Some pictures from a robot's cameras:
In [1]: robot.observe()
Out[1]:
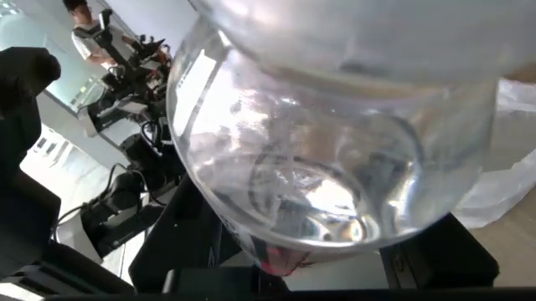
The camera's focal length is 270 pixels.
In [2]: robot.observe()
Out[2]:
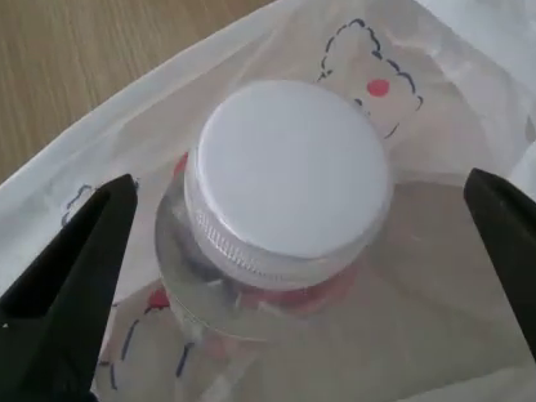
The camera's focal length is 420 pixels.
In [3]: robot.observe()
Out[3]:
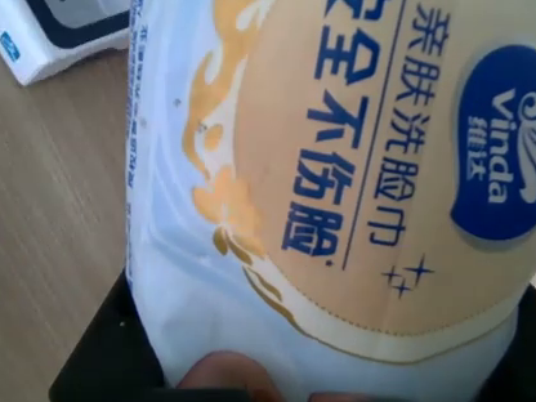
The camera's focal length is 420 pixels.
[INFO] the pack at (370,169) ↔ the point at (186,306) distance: 4 cm
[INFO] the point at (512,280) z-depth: 7 cm
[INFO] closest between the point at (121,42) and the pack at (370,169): the pack at (370,169)
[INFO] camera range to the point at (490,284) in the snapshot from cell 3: 7 cm
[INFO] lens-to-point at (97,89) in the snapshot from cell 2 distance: 28 cm
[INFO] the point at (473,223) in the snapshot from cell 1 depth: 43 cm
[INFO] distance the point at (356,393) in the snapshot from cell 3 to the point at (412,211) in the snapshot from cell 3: 3 cm
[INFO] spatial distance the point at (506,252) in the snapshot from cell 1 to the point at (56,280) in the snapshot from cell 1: 63 cm
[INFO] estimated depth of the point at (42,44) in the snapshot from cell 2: 29 cm
